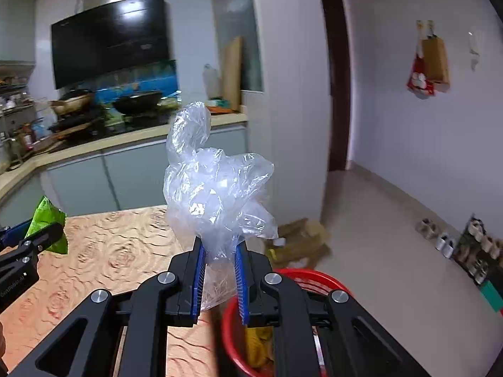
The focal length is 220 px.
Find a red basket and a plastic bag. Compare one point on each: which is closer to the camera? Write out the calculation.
Red basket: at (314, 281), depth ≈ 32.3 cm
Plastic bag: at (210, 190), depth ≈ 11.1 cm
Depths: 11.1 < 32.3
Closer: plastic bag
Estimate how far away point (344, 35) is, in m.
1.475
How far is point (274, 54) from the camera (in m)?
0.698
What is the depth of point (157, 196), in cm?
112.7
